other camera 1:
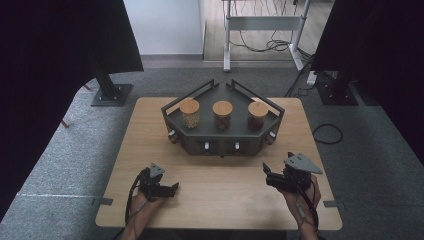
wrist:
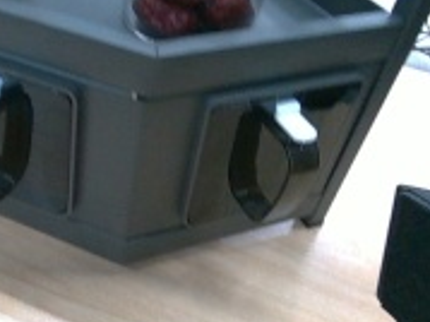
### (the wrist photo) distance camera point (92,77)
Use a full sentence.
The distance between the camera and point (92,77) comes out to 0.198 metres.

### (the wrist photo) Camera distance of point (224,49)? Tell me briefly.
The range from the camera to point (224,49) is 0.199 metres.

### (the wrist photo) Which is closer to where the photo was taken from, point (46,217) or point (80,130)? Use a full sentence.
Looking at point (46,217) and point (80,130), what sits nearer the lens is point (80,130).

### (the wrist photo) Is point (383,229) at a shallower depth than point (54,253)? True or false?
False

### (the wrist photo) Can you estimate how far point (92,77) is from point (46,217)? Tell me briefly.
From point (46,217) to point (92,77) it is 0.094 metres.

